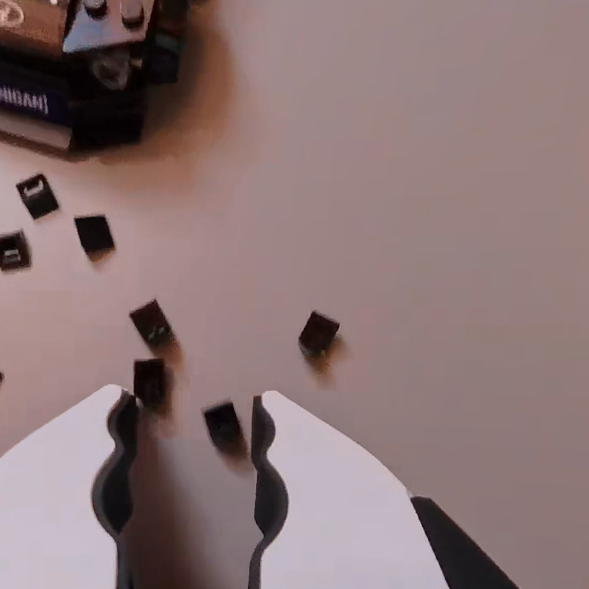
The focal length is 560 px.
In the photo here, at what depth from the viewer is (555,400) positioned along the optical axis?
16.3cm

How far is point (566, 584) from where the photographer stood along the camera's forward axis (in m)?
0.152

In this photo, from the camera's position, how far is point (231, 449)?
14.1 cm

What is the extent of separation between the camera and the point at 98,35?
130mm

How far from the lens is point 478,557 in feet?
0.265

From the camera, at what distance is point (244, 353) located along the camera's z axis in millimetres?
148

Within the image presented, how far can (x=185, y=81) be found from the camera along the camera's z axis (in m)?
0.160

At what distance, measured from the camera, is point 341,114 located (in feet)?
0.550
